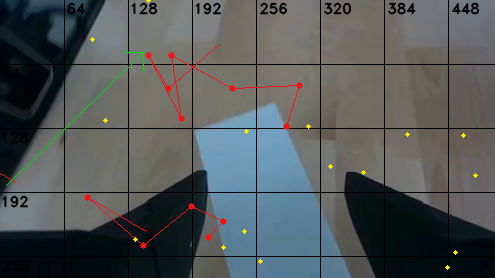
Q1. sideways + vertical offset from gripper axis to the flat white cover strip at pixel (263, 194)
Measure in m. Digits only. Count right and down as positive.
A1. -0.003, 0.019

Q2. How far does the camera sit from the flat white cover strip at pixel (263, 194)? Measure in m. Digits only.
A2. 0.135

